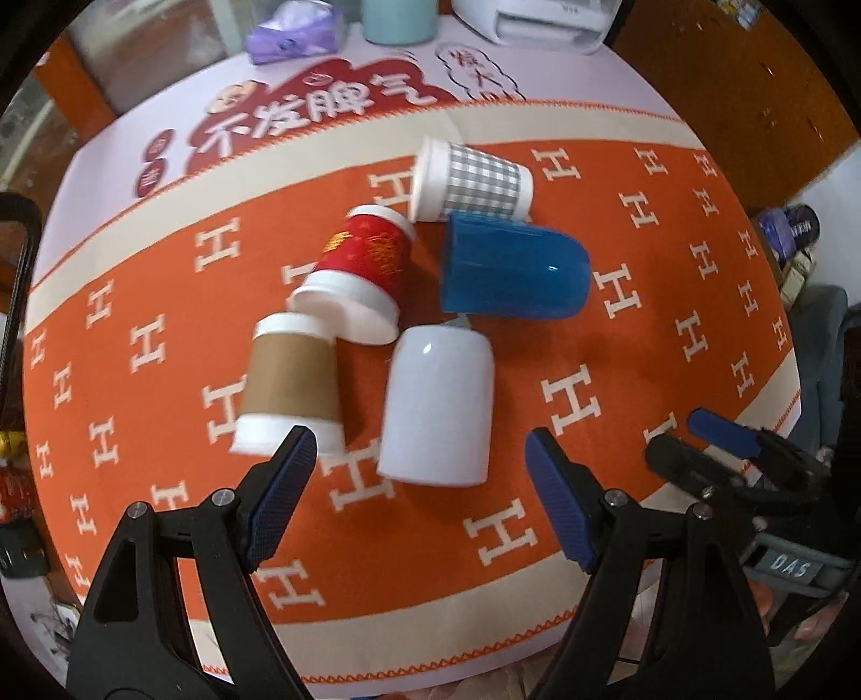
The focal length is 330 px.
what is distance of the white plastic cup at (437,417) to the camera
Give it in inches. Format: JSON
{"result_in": 7.2}
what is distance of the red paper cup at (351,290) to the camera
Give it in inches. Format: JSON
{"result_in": 7.3}
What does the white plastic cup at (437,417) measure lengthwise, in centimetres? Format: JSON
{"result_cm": 9.3}
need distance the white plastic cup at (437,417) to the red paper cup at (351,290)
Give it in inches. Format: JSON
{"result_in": 3.4}
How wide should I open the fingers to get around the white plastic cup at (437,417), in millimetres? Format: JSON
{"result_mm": 66}
